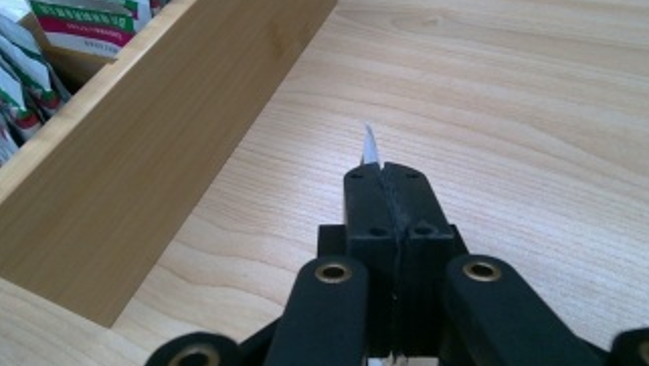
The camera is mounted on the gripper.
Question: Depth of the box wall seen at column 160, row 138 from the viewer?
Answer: about 185 mm

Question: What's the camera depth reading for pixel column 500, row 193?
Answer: about 186 mm

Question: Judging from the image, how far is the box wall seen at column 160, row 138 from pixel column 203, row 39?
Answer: about 47 mm

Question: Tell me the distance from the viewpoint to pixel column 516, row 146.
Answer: about 197 mm

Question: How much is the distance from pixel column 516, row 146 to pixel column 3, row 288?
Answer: about 246 mm

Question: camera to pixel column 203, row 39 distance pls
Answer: about 190 mm

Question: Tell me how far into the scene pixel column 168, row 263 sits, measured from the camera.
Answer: about 200 mm

